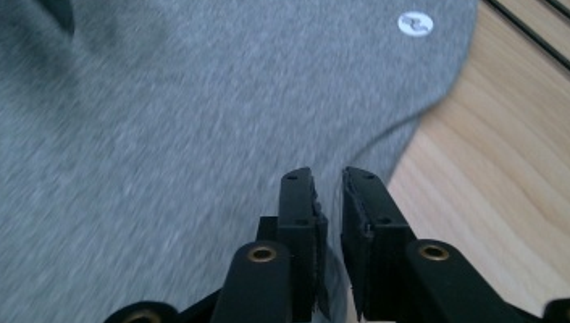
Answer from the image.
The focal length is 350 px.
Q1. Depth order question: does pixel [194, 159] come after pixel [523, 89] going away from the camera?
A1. No

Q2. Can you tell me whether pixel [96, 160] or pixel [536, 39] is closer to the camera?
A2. pixel [96, 160]

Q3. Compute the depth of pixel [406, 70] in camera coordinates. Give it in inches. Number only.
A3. 6.6

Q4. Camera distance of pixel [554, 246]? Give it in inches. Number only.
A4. 4.9

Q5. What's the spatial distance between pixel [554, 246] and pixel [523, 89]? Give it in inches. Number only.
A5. 3.1

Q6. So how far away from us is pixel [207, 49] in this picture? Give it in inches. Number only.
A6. 6.6

